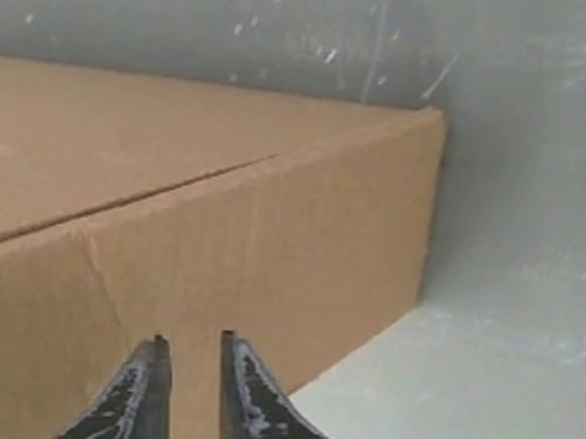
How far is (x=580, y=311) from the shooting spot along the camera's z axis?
0.822 feet

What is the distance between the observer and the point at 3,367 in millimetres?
137

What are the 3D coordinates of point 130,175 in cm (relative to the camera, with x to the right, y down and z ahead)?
(-3.3, -0.9, 17.7)

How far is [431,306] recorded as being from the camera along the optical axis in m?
0.273

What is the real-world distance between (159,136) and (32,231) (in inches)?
2.97

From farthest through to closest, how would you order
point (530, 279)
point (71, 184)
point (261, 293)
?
point (530, 279) > point (261, 293) > point (71, 184)

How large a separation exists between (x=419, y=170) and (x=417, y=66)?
0.033 m

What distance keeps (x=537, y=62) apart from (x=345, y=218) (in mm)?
72

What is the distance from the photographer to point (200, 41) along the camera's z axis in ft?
0.982

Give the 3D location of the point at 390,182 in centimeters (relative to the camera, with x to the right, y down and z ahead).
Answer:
(2.5, -1.0, 23.7)

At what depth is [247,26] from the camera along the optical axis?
289mm

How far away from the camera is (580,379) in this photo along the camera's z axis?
0.254 m

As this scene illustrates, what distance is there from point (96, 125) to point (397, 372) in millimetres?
125

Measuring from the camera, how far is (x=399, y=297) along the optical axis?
0.263 metres

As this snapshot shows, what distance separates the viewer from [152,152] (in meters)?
0.196

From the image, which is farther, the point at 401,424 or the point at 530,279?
the point at 401,424

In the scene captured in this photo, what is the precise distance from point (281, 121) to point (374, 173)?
30 millimetres

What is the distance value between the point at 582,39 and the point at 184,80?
128 mm

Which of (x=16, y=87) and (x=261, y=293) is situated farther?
(x=16, y=87)

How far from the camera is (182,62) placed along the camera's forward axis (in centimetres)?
30.5

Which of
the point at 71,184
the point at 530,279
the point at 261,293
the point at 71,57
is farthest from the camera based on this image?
the point at 71,57

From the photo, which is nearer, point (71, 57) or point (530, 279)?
point (530, 279)

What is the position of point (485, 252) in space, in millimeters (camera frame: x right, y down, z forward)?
(55, 10, 261)
